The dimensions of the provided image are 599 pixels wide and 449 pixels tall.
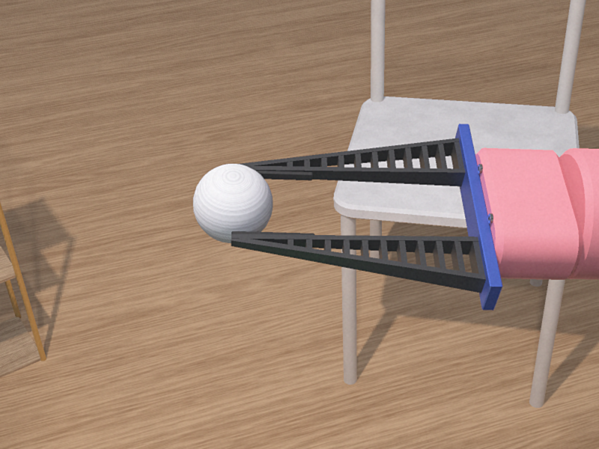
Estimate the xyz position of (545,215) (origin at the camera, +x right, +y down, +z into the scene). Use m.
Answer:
(0.118, -0.004, 0.426)

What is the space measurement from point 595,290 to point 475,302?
282 millimetres

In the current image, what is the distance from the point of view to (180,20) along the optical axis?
3421mm

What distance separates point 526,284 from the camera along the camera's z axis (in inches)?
82.14

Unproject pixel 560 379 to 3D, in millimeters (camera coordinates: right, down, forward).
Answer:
(541, 321, 1842)

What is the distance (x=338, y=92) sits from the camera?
9.499ft

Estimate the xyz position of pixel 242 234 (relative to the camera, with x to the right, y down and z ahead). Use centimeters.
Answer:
(-2.8, 0.5, 42.8)

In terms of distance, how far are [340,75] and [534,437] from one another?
159.4cm

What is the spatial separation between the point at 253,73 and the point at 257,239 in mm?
2659

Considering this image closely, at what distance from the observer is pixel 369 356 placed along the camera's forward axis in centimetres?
191.8

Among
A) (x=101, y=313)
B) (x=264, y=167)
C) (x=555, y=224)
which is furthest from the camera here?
(x=101, y=313)

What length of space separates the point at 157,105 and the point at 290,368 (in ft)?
4.194

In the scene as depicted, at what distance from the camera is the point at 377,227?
2075 mm

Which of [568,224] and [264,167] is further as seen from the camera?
[264,167]

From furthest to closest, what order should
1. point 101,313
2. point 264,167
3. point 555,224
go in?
point 101,313, point 264,167, point 555,224

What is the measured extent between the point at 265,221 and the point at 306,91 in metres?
2.510

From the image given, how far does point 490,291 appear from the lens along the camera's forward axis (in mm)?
409

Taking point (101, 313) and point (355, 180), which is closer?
point (355, 180)

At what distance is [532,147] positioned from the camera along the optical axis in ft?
5.612

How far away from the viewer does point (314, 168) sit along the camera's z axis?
459 mm

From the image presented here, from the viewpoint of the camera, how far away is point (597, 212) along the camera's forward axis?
0.420 m

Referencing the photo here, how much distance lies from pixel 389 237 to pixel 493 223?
50mm

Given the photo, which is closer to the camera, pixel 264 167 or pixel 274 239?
pixel 274 239
